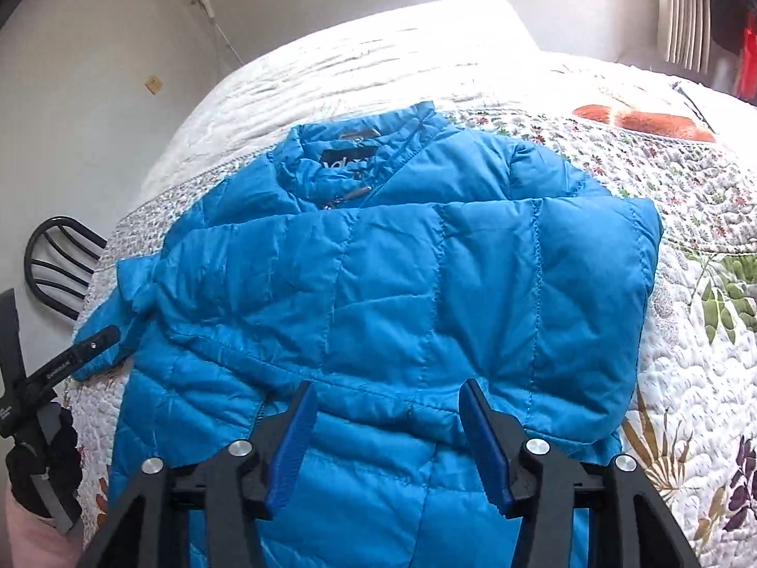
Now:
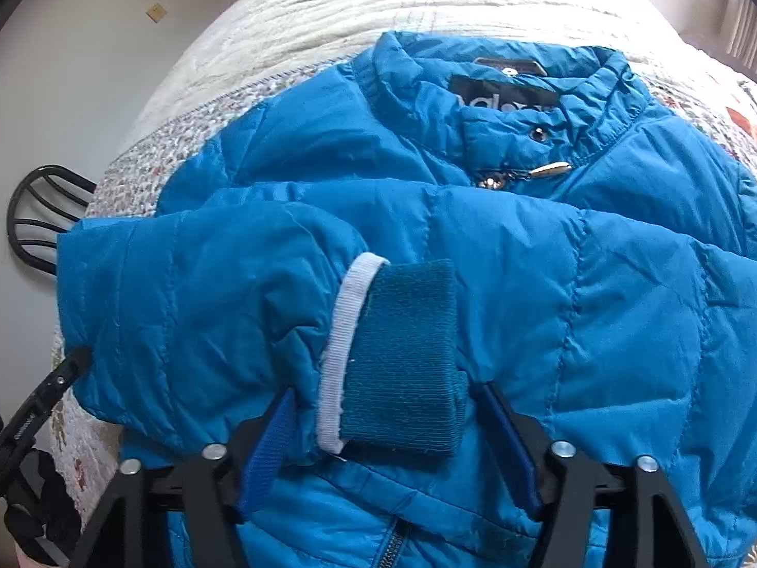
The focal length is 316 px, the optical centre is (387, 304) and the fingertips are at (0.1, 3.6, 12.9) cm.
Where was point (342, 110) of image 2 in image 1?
[261, 181]
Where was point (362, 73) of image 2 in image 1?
[277, 157]
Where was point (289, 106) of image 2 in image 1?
[238, 181]
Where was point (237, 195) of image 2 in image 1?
[204, 232]
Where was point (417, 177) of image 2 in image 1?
[292, 213]
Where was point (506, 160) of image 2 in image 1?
[336, 194]
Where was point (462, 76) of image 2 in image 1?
[329, 150]
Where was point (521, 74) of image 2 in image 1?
[364, 139]
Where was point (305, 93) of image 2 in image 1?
[246, 173]
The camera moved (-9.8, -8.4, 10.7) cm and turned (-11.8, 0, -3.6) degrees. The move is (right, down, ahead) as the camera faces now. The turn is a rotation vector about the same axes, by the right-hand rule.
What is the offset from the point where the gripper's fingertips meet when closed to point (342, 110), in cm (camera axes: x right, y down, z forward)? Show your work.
In image 1: (261, 181)
Lens distortion: too large to triangulate
Depth by eye: about 16.5 cm
Right of the camera: about -2.8 cm
Down from the camera: about -11.9 cm
From the fingertips = (right, down, depth) - fingertips = (-2.8, -11.9, 16.5) - (0.1, 3.6, 12.9) = (-2.9, -15.5, 3.6) cm
If I closed now, would that point be between the fingertips? no
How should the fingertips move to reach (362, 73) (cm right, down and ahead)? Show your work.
In image 1: (277, 157)
Lens distortion: too large to triangulate
Depth by eye: about 17.0 cm
Right of the camera: about -1.7 cm
Down from the camera: about -15.5 cm
From the fingertips = (right, down, depth) - fingertips = (-1.7, -15.5, 17.0) - (0.1, 3.6, 12.9) = (-1.8, -19.1, 4.1) cm
If I closed now, would that point be between the fingertips? no
